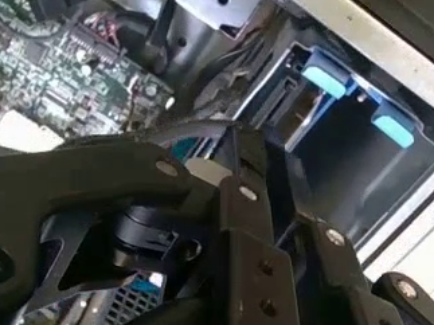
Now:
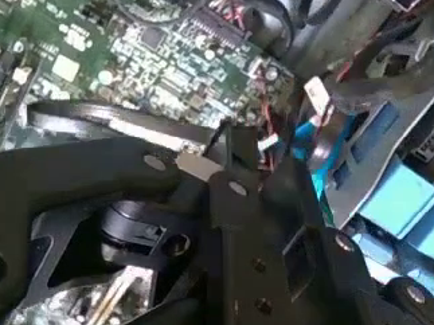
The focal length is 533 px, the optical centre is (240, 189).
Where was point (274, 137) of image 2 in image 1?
hidden
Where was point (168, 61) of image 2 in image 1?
[52, 73]
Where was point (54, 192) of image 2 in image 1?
on the gripper
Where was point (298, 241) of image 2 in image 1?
on the gripper
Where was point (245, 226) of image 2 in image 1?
on the gripper
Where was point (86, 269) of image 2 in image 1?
on the gripper
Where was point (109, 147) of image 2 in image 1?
on the gripper
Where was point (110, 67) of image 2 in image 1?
out of view
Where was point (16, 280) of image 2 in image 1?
on the gripper
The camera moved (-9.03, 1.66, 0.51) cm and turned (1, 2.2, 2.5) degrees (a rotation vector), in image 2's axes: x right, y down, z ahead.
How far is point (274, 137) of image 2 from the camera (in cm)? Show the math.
In image 1: hidden, so can't triangulate
Depth ~ 26.0 cm
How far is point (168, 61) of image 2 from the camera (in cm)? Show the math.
In image 1: (52, 73)
Lens distortion: small
With the camera's turn undone = (52, 73) rotated by (-1, -2.2, -2.5) degrees = (25, 90)
Parallax in x = 25 - 168 = -143 px
Pixels from centre = 25 - 240 = -215 px
Depth = (focal length * move right - pixels from centre * move ahead) / parallax = (533 * (-9.03) - (-215) * 0.51) / (-143) = (-4812.99 - (-109.65)) / (-143) = -4703.34 / (-143) = 32.9 cm
